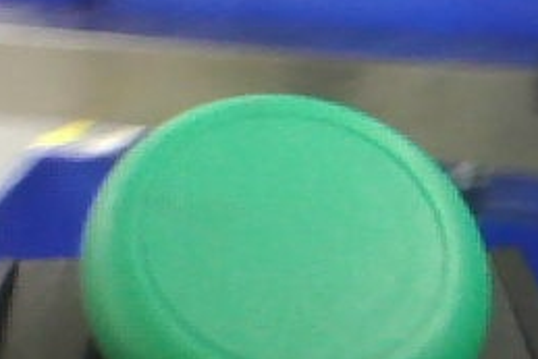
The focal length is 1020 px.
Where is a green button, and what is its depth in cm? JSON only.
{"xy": [289, 285], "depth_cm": 9.0}
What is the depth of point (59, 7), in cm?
64.2
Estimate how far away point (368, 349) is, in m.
0.085
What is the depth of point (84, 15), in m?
0.625
